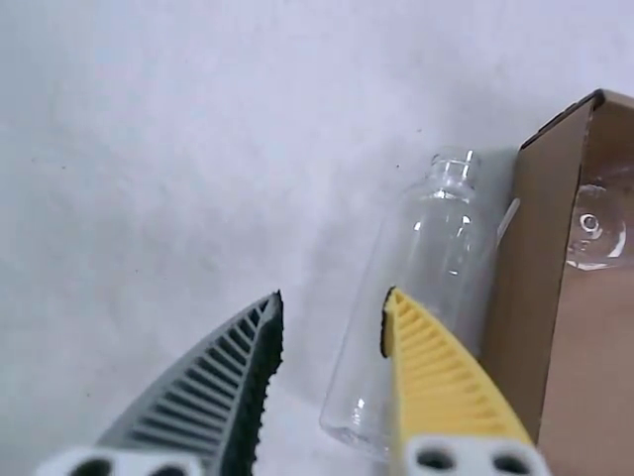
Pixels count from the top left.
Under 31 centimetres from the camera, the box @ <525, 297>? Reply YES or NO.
YES
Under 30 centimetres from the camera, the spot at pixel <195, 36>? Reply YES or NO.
YES
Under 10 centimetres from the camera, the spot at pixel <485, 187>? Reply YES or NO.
NO
